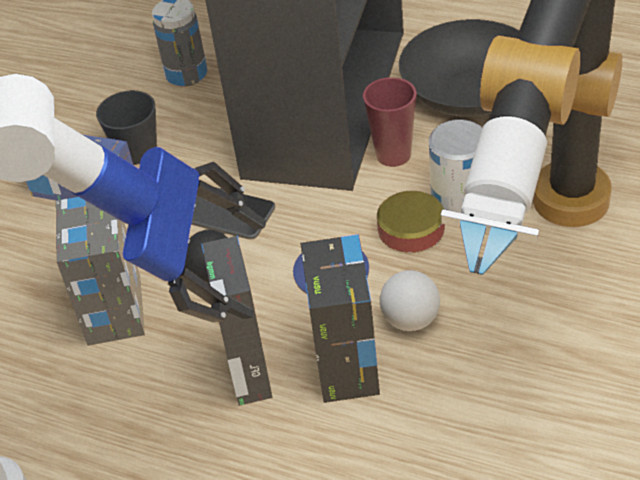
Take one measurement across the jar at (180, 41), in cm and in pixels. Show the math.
True size ≈ 6.2 cm
Endpoints: (158, 46), (200, 38)
Apparent size = √((200 − 158)² + (46 − 38)²) = 43 px
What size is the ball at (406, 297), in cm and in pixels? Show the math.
True size ≈ 6.9 cm
Endpoints: (388, 279), (430, 321)
Apparent size = √((430 − 388)² + (321 − 279)²) = 59 px
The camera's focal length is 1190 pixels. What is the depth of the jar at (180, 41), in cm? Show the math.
Distance = focal length × true size ÷ apparent size = 1190 × 6.2 ÷ 43 = 171.6 cm
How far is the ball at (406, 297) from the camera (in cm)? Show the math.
Distance = focal length × true size ÷ apparent size = 1190 × 6.9 ÷ 59 = 139.2 cm
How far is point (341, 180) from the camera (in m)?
1.57
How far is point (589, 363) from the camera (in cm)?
134.6
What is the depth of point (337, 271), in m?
1.26
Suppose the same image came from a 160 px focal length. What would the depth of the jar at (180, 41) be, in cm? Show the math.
Distance = focal length × true size ÷ apparent size = 160 × 6.2 ÷ 43 = 23.1 cm
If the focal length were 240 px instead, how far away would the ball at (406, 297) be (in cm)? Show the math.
Distance = focal length × true size ÷ apparent size = 240 × 6.9 ÷ 59 = 28.1 cm
